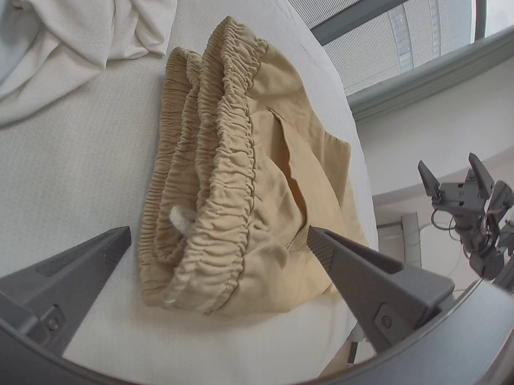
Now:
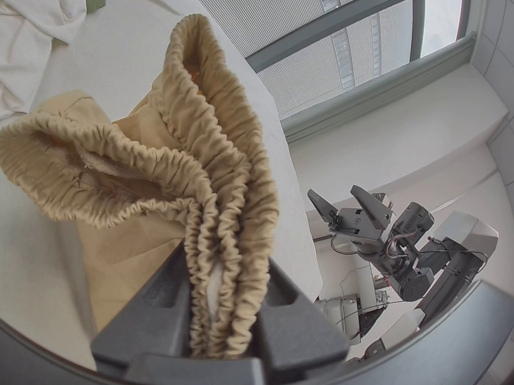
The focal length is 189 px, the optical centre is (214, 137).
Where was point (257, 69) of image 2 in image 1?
[322, 43]
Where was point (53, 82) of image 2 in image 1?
[184, 25]
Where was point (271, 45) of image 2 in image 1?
[331, 19]
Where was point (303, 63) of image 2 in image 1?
[364, 38]
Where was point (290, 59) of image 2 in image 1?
[351, 34]
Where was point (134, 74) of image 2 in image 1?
hidden
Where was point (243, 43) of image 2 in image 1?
[304, 15]
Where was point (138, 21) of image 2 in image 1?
out of view
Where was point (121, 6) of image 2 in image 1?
out of view
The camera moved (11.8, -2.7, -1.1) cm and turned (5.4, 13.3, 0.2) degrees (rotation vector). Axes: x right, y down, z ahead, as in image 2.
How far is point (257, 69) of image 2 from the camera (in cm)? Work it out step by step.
In image 1: (322, 43)
Lens distortion: too large to triangulate
Depth: about 138.6 cm
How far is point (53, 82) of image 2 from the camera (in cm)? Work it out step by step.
In image 1: (184, 25)
Lens distortion: too large to triangulate
Depth: about 16.9 cm
